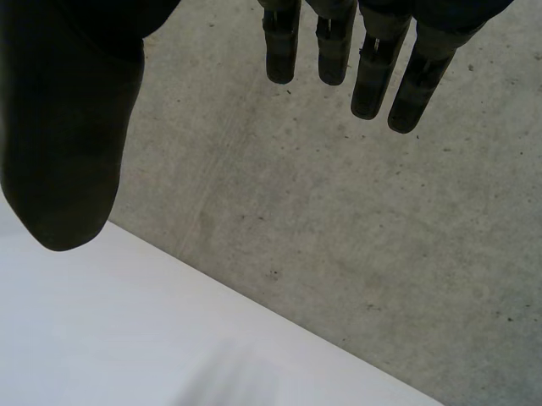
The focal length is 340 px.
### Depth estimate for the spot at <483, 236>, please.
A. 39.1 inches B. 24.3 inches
B

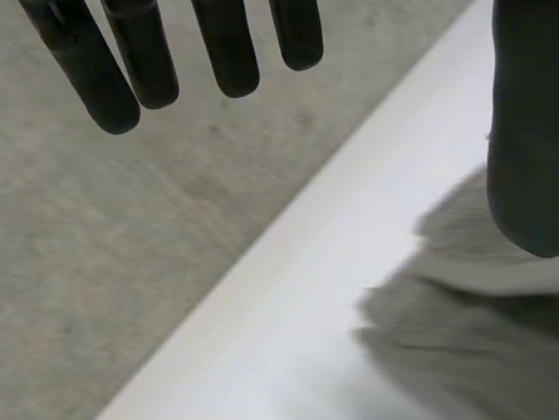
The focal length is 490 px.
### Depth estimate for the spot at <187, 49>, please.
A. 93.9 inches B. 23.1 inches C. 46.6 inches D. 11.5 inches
B

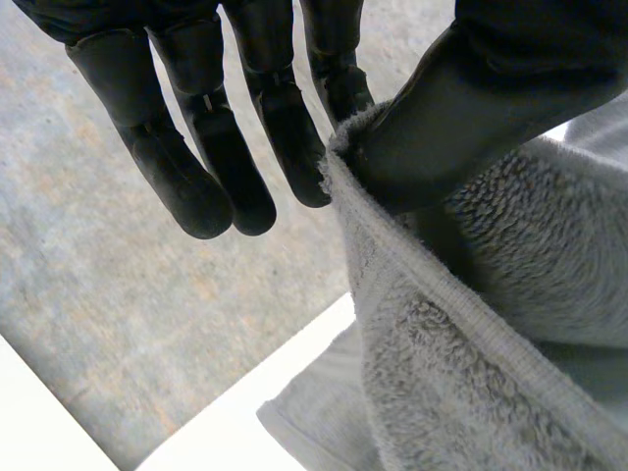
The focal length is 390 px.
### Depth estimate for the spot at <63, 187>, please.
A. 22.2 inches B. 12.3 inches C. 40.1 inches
A

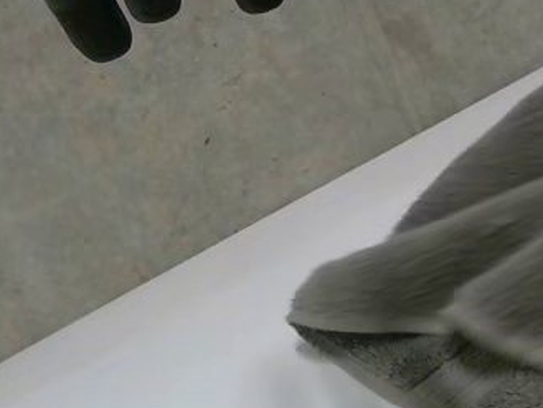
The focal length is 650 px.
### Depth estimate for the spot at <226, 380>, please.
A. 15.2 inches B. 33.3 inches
A

